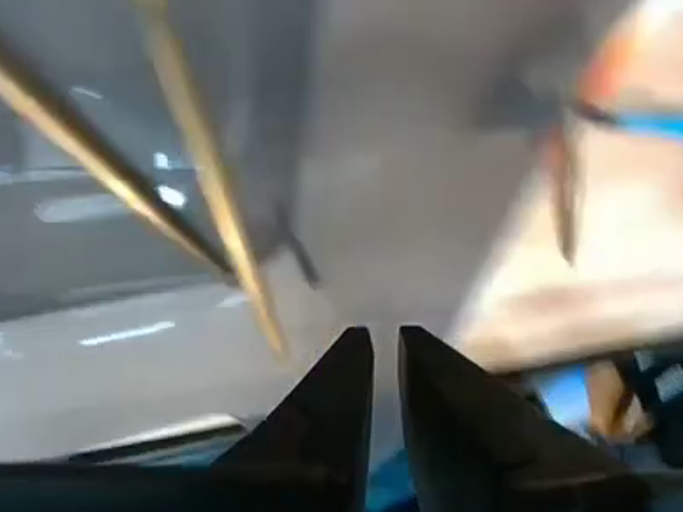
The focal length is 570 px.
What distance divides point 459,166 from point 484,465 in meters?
0.166

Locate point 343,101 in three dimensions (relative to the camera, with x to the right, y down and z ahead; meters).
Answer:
(0.000, -0.047, 0.173)

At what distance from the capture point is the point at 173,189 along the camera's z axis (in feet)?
0.581

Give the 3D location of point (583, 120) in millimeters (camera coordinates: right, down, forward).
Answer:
(93, -52, 220)

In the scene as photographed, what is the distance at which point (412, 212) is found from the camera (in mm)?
229

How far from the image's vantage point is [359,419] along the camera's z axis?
0.229 feet

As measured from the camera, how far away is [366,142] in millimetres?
190

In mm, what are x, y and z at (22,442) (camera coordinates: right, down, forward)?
(-151, 88, 265)

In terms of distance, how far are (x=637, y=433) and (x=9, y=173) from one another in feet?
2.924

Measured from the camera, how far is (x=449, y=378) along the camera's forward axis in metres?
0.082

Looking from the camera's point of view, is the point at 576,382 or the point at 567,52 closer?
the point at 567,52

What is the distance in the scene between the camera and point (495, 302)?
0.322m

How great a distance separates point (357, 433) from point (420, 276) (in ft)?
0.683

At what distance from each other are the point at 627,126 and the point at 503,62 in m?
0.083

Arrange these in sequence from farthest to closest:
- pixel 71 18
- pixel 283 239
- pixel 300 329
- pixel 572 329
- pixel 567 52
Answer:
pixel 572 329
pixel 300 329
pixel 283 239
pixel 567 52
pixel 71 18

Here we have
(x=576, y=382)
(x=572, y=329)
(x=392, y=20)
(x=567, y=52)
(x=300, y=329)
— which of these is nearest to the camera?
(x=392, y=20)

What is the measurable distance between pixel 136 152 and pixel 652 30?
0.175 meters

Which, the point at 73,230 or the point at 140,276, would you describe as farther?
the point at 140,276

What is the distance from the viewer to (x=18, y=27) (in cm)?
12.5

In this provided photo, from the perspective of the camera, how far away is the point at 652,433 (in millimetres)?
782

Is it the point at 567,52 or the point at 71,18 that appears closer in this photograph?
the point at 71,18

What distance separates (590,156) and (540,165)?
0.026m

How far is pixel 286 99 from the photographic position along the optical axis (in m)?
0.166
